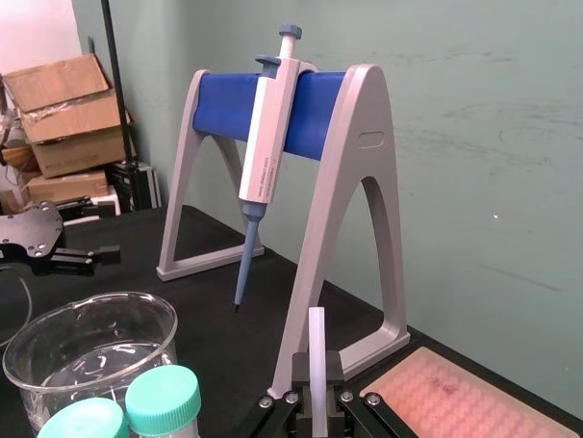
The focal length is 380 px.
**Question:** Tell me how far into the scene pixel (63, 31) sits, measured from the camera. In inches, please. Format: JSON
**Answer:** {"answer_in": 87.6}

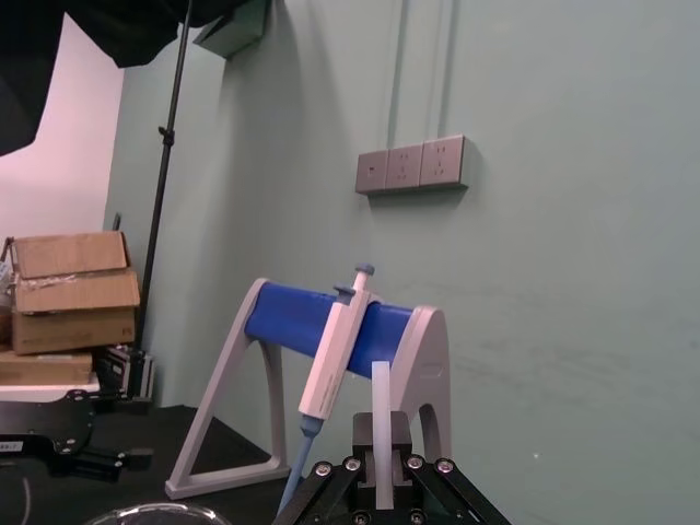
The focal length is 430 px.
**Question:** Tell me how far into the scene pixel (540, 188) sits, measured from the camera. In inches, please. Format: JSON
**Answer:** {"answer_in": 27.6}

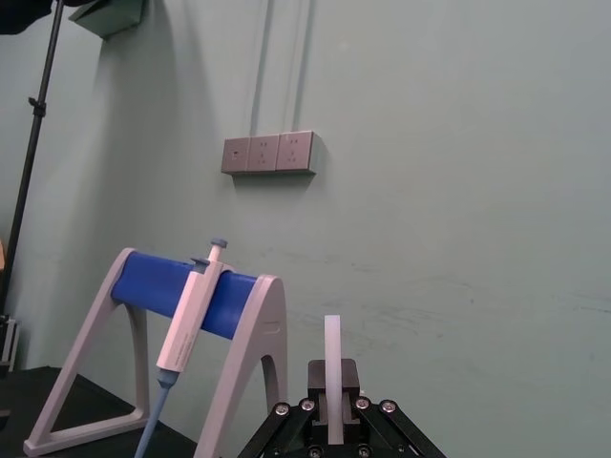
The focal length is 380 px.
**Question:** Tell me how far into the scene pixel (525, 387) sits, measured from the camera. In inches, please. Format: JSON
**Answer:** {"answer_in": 22.9}

